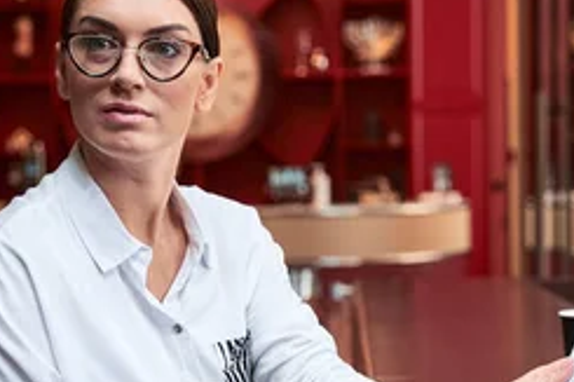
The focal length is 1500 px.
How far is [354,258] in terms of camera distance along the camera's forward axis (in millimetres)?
6592

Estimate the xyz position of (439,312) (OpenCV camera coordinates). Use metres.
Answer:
(0.31, 0.25, 3.08)

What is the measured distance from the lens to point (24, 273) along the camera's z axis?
5.85 ft

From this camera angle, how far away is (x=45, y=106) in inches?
417

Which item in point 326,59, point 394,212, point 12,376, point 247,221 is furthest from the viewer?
point 326,59

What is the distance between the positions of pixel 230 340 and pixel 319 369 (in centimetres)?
12

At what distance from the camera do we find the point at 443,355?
95.4 inches

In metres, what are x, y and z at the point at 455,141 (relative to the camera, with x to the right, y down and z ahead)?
(1.17, -0.34, 10.44)

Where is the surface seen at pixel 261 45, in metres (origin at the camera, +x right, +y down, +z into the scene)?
(-0.18, -1.00, 10.36)

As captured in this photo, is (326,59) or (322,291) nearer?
(322,291)

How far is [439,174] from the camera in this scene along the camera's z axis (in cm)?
931

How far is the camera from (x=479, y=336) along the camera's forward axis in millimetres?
2651

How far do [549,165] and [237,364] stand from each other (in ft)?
18.3

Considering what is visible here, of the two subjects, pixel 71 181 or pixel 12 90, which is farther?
pixel 12 90

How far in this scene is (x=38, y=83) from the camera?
415 inches

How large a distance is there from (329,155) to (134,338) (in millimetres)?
8791

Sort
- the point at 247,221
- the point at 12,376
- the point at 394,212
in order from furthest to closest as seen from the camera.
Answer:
the point at 394,212, the point at 247,221, the point at 12,376

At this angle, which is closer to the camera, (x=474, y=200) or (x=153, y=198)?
(x=153, y=198)

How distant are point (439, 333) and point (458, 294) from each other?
0.83m

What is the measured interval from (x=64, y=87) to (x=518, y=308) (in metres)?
1.44

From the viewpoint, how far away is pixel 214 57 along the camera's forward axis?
2.04 meters

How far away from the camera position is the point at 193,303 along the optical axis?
77.1 inches

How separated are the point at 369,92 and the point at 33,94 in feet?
7.77
